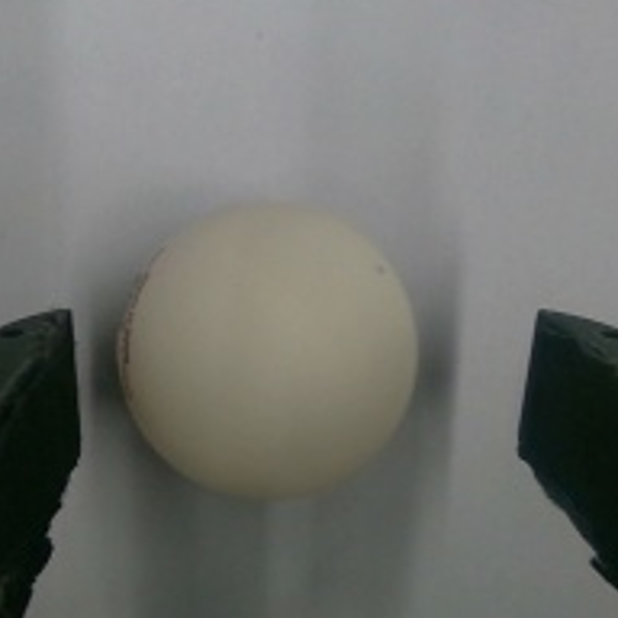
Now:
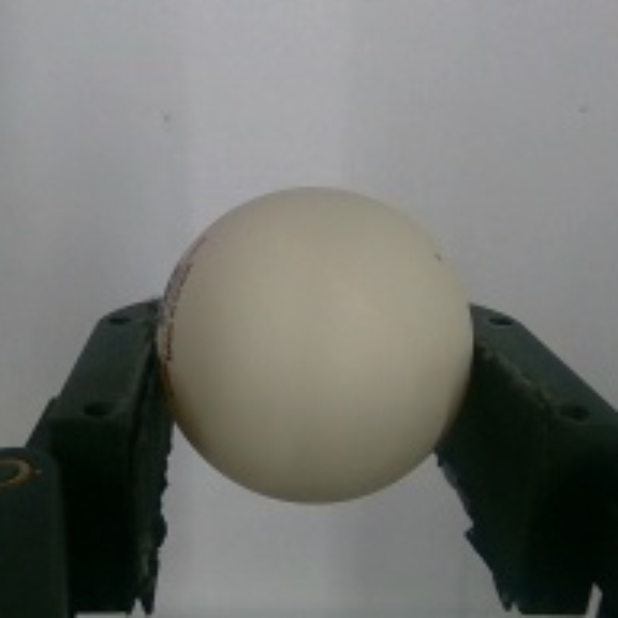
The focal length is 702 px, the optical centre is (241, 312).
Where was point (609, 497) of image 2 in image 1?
on the gripper
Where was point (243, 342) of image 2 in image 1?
moved
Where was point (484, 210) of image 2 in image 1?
out of view
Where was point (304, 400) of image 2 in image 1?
moved
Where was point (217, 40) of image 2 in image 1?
[351, 91]
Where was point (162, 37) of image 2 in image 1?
[250, 82]
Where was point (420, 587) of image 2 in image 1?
out of view
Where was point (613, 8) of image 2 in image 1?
out of view
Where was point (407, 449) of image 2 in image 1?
on the gripper
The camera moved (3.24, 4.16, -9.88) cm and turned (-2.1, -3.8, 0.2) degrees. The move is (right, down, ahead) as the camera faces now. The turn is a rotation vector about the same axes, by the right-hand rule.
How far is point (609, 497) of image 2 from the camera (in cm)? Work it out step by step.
Same point in image 1: it moves with the camera, so can't triangulate
Depth by eye ≈ 6.3 cm
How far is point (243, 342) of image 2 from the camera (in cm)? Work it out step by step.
Same point in image 1: it moved, so can't triangulate
Depth by eye ≈ 7.2 cm
